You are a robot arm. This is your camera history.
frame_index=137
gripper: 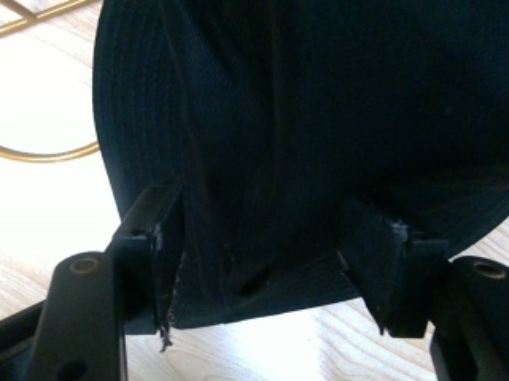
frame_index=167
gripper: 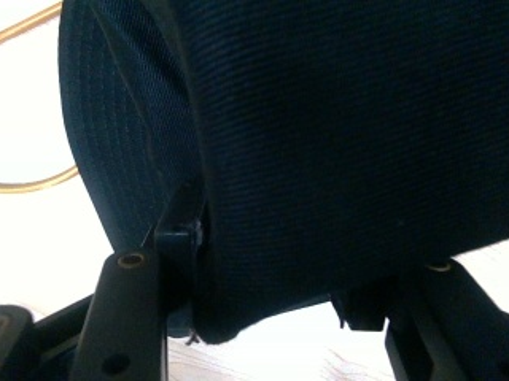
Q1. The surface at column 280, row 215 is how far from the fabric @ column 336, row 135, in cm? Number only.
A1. 1.9

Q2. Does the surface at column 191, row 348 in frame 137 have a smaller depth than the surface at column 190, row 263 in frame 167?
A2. Nope.

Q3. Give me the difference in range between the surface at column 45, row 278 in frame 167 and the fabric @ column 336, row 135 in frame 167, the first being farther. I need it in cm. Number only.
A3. 13.1

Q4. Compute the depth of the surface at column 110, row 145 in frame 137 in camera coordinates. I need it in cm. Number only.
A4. 18.8

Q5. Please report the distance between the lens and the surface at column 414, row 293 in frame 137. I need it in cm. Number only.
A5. 7.5

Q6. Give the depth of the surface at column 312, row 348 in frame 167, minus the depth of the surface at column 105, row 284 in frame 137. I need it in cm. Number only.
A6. 16.0

